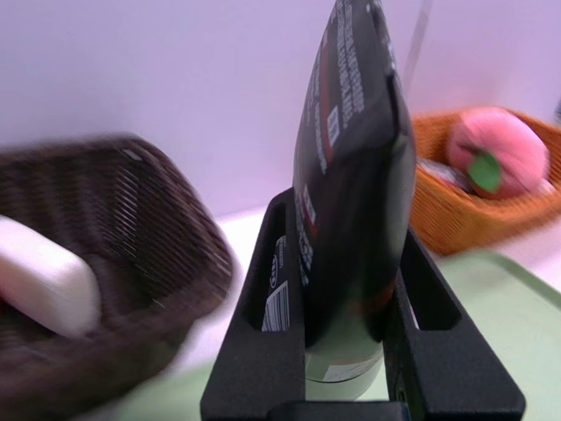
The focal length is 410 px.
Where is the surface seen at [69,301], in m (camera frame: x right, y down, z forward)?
(-0.132, 0.057, 0.260)

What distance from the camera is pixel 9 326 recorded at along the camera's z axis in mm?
288

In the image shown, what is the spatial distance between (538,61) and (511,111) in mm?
82

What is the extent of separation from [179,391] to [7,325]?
0.440ft

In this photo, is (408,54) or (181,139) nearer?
(181,139)

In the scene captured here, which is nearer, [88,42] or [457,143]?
[88,42]

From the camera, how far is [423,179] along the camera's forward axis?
1.224 feet

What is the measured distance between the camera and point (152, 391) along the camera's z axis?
0.26 meters

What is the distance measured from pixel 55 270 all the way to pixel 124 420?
99mm

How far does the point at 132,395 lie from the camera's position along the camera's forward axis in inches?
10.00

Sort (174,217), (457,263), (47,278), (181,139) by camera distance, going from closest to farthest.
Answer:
(47,278) → (174,217) → (181,139) → (457,263)

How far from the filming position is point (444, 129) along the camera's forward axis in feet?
1.83

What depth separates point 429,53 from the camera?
47.8 cm

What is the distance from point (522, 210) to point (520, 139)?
0.16 meters

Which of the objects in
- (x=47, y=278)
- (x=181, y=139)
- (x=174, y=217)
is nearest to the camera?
(x=47, y=278)

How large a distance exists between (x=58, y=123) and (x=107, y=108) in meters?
0.04

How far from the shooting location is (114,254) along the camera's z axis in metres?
0.35

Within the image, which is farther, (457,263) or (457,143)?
(457,143)

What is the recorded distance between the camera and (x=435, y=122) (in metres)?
0.54

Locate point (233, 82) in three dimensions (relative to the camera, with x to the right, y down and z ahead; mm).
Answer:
(-41, -114, 365)

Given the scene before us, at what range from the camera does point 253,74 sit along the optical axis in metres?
0.37

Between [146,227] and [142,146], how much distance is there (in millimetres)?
65

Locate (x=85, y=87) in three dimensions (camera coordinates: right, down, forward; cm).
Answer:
(-14.4, -9.1, 30.7)
